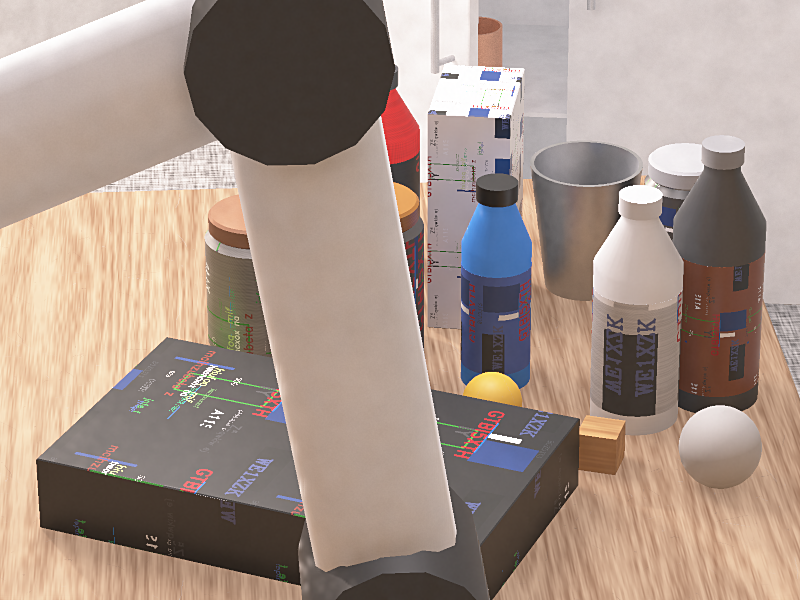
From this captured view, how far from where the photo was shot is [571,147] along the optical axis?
8.093 ft

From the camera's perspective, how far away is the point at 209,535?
209.4 cm

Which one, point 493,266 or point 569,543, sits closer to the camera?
point 569,543

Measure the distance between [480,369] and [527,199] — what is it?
1.098 ft

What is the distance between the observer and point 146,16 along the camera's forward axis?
1.63m

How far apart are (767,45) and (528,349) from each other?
1831 mm

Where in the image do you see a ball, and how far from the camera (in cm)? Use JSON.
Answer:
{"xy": [720, 447], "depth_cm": 215.9}

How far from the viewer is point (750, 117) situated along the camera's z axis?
412.1 centimetres

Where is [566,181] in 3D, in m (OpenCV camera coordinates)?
(0.129, -0.092, 2.474)

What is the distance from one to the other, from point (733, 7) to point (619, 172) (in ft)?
5.37

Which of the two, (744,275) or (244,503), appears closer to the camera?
(244,503)

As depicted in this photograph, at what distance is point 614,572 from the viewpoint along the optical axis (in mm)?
2096

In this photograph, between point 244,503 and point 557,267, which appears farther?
point 557,267

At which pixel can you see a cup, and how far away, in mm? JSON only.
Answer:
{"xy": [578, 208], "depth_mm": 2404}

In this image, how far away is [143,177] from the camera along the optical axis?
461.3 centimetres

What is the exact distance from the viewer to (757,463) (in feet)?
7.14

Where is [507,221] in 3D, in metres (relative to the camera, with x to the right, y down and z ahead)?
(0.076, -0.056, 2.267)

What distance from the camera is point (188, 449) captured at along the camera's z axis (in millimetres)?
2136

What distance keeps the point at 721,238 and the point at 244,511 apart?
400mm
